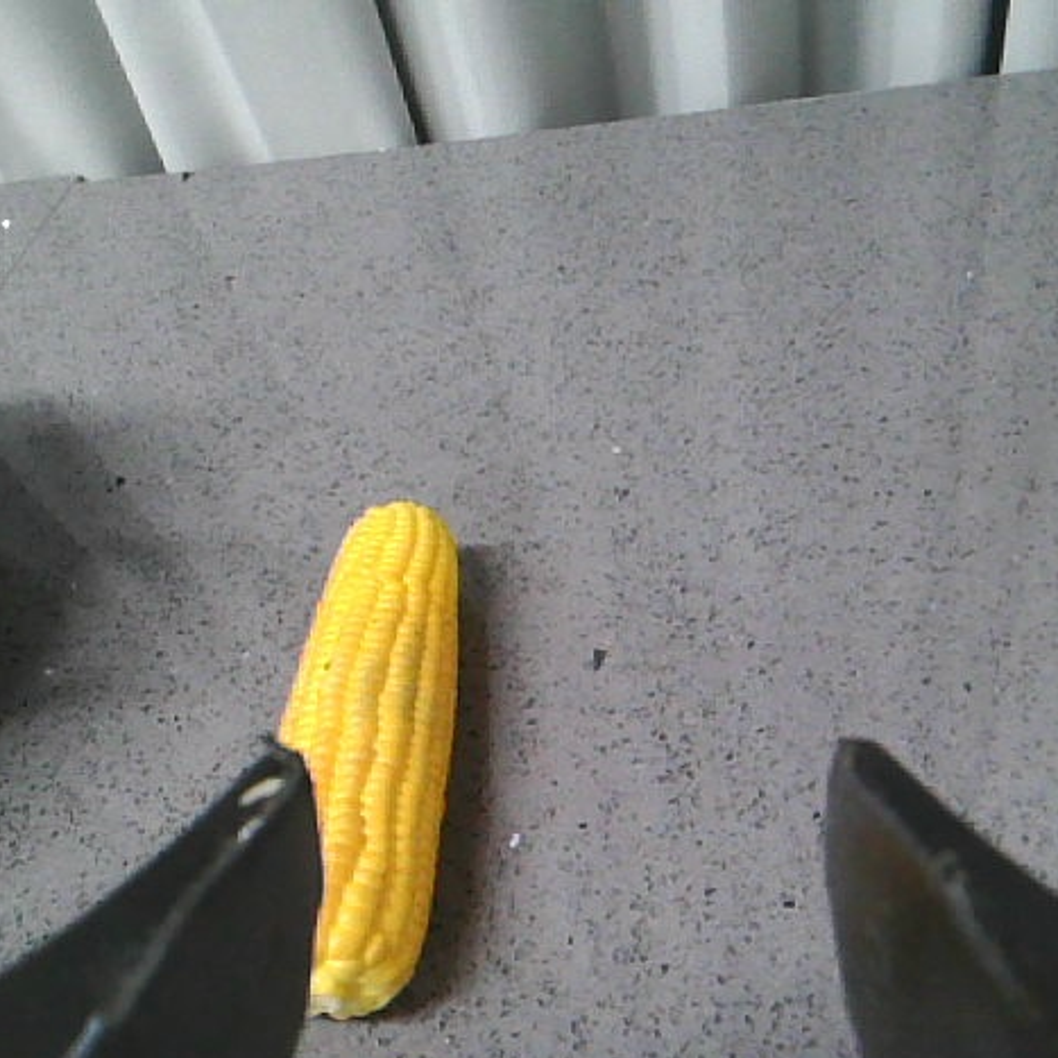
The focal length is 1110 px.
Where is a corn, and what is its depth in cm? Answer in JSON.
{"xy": [368, 719], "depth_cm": 29.9}
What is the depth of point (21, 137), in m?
0.64
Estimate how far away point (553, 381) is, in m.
0.46
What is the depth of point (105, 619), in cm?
40.7
